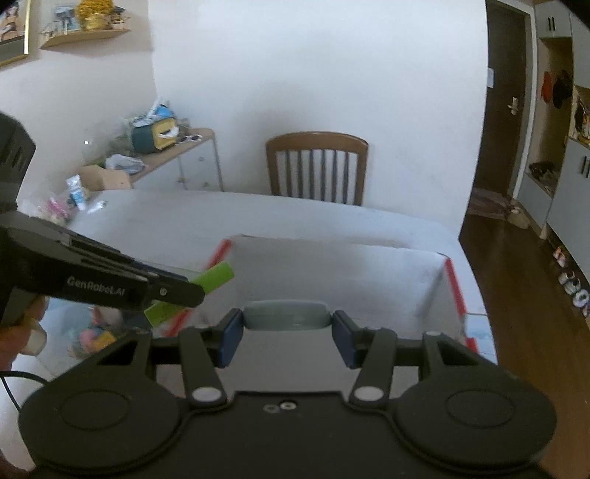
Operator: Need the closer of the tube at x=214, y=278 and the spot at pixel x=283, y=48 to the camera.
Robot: the tube at x=214, y=278
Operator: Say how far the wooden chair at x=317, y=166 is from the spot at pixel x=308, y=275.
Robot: roughly 987 millimetres
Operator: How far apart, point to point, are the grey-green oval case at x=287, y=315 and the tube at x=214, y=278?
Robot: roughly 97 millimetres
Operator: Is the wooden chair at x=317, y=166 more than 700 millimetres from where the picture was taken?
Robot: yep
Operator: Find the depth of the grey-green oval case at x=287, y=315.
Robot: roughly 129 millimetres
